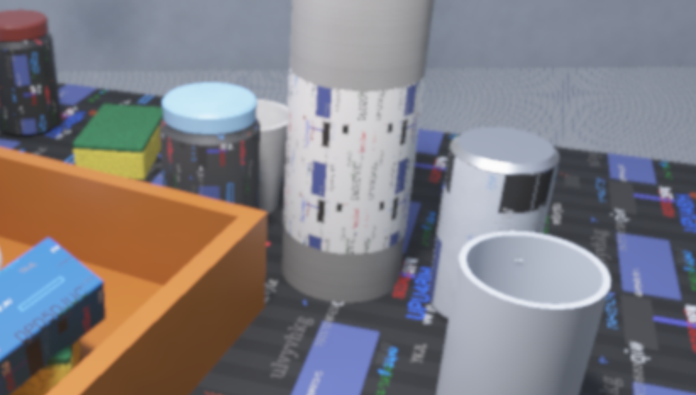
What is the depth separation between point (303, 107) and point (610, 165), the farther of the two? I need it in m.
0.292 meters
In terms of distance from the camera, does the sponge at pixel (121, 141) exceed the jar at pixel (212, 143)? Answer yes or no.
yes
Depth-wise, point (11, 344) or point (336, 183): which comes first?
point (11, 344)
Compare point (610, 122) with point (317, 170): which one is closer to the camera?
point (317, 170)
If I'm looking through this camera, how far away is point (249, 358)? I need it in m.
0.518 meters
